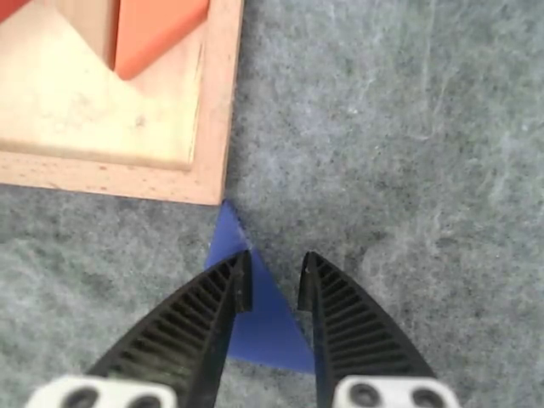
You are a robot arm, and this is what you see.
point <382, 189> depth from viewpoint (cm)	13.8
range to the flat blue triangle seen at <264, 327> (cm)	13.0
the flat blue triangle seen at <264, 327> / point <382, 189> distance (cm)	6.3
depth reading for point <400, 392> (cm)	7.2
